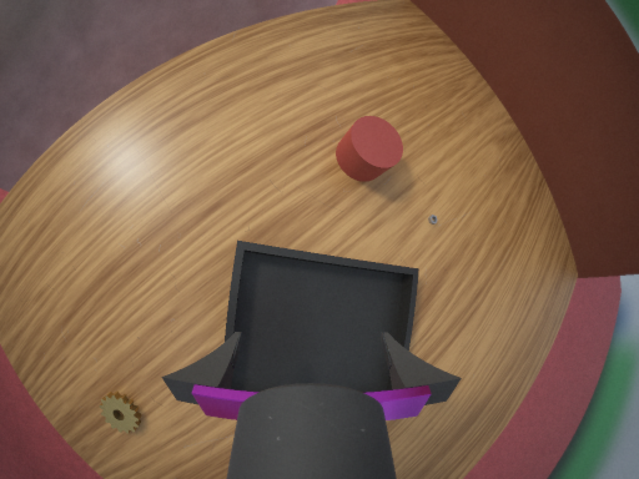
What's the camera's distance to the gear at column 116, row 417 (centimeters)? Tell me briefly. The depth is 15.6 centimetres.
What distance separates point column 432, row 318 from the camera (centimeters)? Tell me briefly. 26.8 centimetres or so.
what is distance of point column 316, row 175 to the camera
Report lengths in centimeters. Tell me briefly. It's about 24.9 centimetres away.
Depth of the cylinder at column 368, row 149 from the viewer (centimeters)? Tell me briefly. 22.3 centimetres or so.
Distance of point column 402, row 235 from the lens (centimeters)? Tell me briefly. Roughly 26.8 centimetres.
